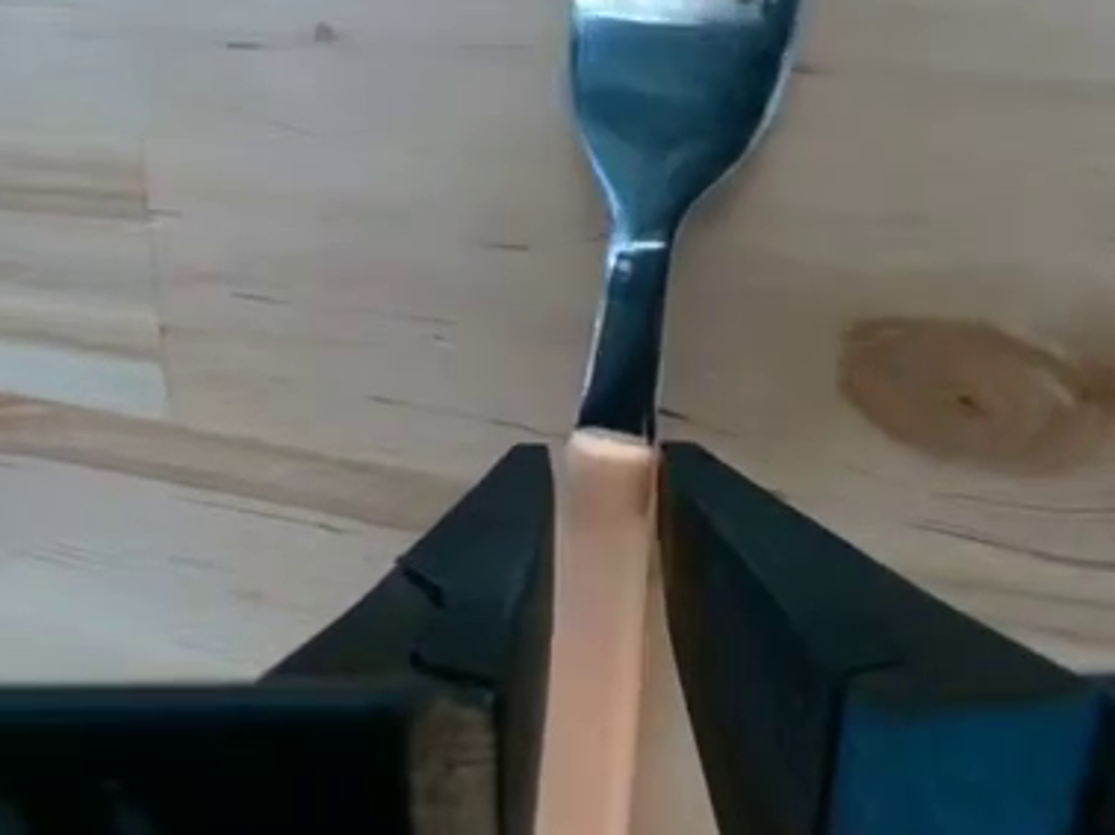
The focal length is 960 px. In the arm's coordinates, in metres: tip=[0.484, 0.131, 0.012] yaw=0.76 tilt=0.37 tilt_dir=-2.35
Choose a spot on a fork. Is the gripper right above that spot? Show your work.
Fork: at (679, 54)
Going straight down, the gripper lands at: (633, 452)
Offset right in the picture ≈ 0.002 m
Offset up in the picture ≈ 0.045 m
Picture right, in the arm's axes = (cos(yaw), sin(yaw)) = (cos(0.76), sin(0.76)) = (0.725, 0.689)
Picture up, in the arm's axes = (-sin(yaw), cos(yaw)) = (-0.689, 0.725)
Move = offset right · picture right + offset up · picture up = 0.002 · (0.725, 0.689) + 0.045 · (-0.689, 0.725) = (-0.030, 0.034) m
New position = tip + move = (0.484, 0.131) + (-0.030, 0.034) = (0.454, 0.165) m
Distance to move = √((-0.030)² + 0.034²) = 0.045 m
Lined up (within 0.02 m)? 0.045 ≥ 0.02, so no
